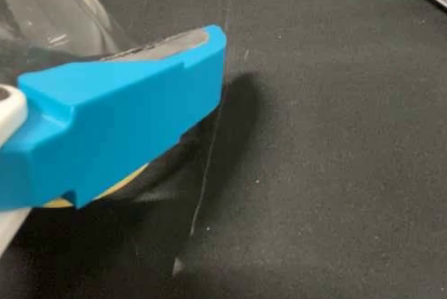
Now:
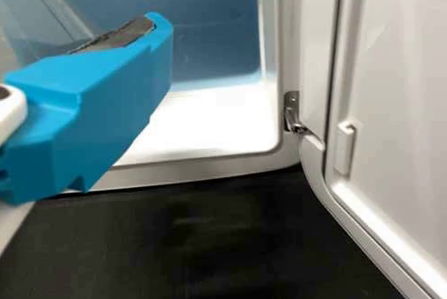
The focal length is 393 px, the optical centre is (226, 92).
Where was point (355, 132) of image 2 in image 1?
out of view
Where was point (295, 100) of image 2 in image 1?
out of view
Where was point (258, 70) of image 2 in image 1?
out of view
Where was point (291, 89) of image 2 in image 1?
out of view
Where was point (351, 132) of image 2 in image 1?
out of view
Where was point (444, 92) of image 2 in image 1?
out of view
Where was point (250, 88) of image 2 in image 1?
out of view
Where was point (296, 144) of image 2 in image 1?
out of view
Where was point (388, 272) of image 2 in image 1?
out of view
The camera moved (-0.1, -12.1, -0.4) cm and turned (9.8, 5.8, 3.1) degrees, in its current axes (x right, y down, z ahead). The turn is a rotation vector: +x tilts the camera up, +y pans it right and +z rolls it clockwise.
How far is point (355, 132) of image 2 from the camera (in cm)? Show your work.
Match in image 1: out of view, so can't triangulate
Estimated depth: about 21.5 cm
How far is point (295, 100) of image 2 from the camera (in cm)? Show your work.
Match in image 1: out of view, so can't triangulate
Estimated depth: about 26.0 cm
